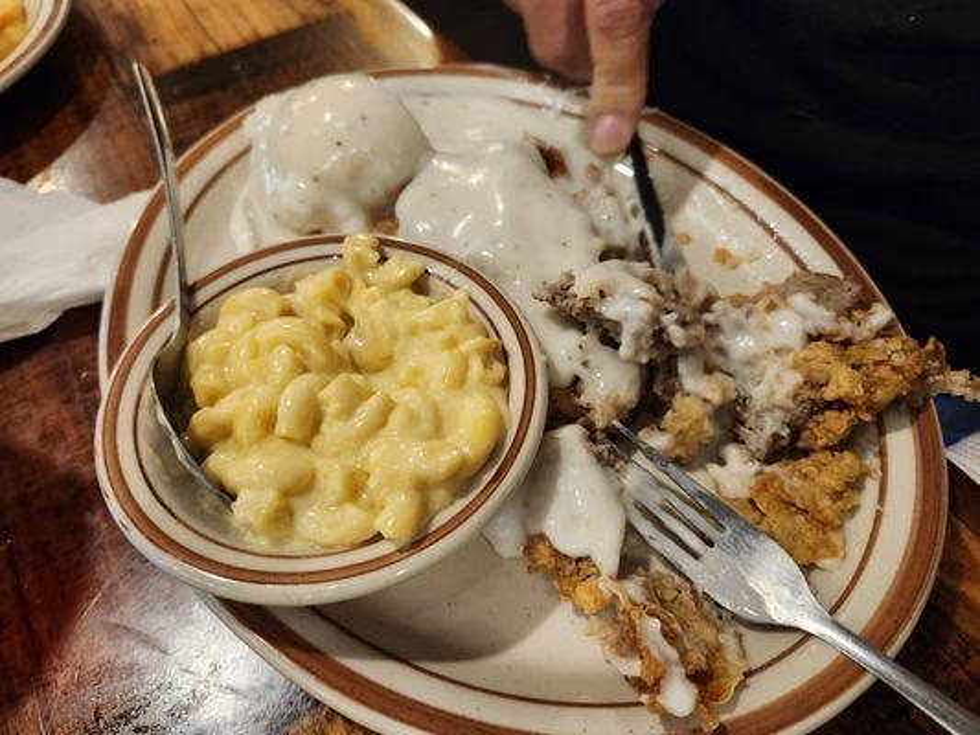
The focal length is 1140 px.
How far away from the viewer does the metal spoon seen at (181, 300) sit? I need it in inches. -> 14.1
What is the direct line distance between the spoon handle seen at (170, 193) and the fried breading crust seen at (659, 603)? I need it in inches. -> 8.2
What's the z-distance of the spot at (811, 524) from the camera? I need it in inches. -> 13.9
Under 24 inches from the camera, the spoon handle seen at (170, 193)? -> Yes.
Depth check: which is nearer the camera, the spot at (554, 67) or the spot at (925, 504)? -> spot at (925, 504)
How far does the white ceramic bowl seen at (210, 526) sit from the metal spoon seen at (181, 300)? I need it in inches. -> 3.2
